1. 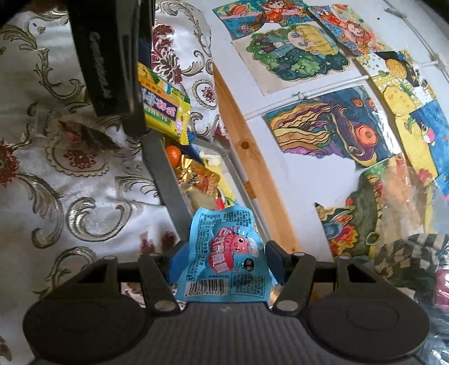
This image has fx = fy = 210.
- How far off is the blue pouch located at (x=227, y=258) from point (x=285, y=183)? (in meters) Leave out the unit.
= 0.452
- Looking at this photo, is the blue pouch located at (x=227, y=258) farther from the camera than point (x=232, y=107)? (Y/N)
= N
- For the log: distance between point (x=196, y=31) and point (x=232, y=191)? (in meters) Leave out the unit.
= 0.374
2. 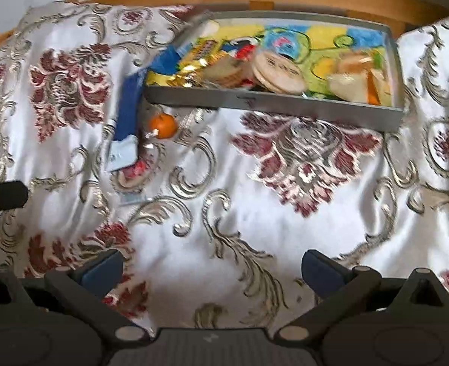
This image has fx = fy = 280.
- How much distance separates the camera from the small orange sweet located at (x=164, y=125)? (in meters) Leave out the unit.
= 0.357
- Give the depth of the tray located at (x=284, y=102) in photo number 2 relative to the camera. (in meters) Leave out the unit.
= 0.306
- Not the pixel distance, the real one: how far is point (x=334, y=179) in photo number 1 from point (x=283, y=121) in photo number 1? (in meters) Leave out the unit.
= 0.220
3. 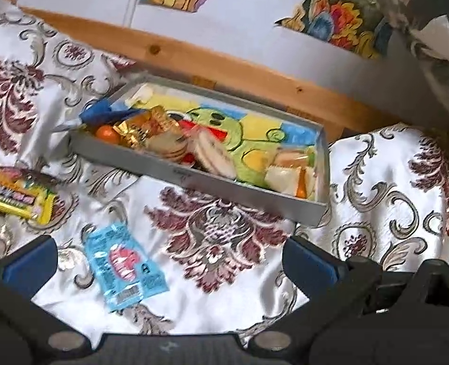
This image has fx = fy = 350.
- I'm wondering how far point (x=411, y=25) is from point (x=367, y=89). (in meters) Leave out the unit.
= 0.251
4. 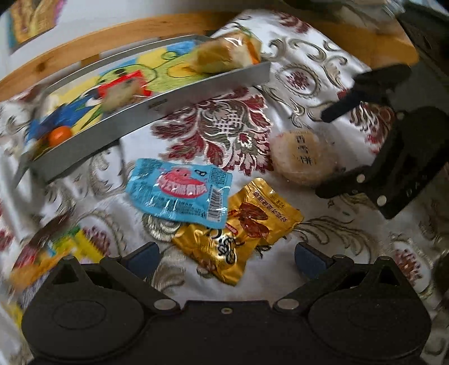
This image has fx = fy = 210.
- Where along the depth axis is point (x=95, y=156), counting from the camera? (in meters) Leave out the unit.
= 0.210
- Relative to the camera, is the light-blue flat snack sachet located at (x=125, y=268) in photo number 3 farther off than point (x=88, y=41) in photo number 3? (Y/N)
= N
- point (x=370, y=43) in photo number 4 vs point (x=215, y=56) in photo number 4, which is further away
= point (x=370, y=43) in photo number 4
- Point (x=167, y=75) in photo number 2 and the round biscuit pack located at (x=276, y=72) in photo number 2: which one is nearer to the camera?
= round biscuit pack located at (x=276, y=72) in photo number 2
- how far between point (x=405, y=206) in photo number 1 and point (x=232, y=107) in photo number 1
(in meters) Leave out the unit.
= 0.610
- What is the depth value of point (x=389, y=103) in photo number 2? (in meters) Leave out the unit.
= 0.262
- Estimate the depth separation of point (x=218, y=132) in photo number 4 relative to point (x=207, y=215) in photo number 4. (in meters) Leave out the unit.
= 0.058
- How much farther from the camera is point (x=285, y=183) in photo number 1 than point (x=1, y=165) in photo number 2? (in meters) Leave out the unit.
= 0.239
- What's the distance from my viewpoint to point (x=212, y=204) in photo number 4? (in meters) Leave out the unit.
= 0.175
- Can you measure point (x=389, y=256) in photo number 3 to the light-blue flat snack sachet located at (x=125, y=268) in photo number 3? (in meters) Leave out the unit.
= 0.285
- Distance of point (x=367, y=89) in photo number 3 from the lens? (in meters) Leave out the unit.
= 0.669
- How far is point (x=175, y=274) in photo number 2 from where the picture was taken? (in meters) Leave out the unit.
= 0.241
